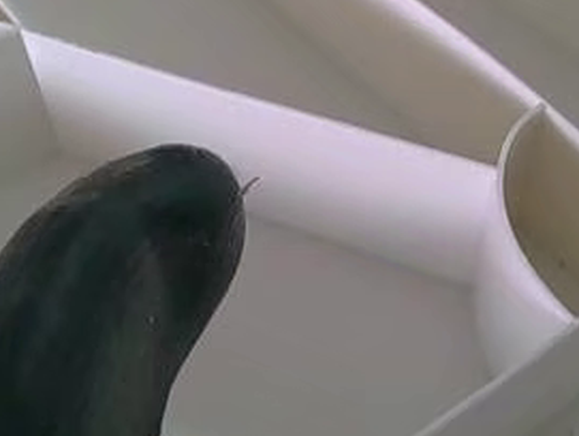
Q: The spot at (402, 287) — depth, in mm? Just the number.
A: 190
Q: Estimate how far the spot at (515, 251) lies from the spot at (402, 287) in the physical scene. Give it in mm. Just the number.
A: 26
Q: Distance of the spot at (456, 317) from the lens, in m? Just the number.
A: 0.183
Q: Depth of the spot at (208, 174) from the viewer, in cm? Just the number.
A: 9.1
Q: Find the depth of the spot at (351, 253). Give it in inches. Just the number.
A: 7.8
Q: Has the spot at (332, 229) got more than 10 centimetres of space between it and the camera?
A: yes
